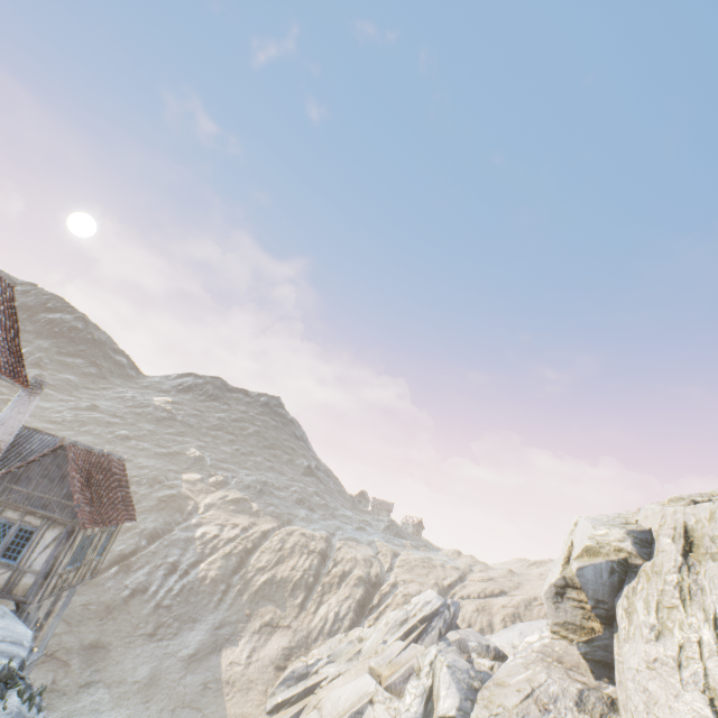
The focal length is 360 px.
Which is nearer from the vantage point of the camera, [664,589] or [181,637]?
[664,589]

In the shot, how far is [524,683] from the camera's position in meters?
21.8

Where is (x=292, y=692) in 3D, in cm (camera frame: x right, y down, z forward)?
(-534, 2670, 2872)

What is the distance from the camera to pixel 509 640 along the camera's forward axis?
31.1 meters

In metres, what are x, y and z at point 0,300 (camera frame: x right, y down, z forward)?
(-11.01, -1.81, 11.02)

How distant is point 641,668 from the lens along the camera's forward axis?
17.2 m

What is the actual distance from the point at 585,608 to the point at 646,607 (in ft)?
20.5

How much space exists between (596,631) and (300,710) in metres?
22.1

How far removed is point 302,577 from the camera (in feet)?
146

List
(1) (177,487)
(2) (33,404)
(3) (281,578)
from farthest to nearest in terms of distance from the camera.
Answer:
(1) (177,487) > (3) (281,578) > (2) (33,404)

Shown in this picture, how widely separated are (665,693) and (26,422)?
79.7 metres

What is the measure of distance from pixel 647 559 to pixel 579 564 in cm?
372

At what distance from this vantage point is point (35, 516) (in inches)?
597

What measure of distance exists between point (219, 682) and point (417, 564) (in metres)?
33.9

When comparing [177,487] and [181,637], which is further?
[177,487]

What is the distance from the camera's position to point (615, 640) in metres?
20.5

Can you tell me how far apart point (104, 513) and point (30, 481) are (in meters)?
3.50

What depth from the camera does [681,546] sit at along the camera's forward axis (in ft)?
61.8

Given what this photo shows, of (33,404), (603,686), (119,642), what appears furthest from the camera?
(119,642)

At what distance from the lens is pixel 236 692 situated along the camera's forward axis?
2852 centimetres

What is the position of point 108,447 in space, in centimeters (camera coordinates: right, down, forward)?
(-4298, 1509, 6153)

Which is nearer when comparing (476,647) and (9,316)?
(9,316)

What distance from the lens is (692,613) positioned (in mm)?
16359
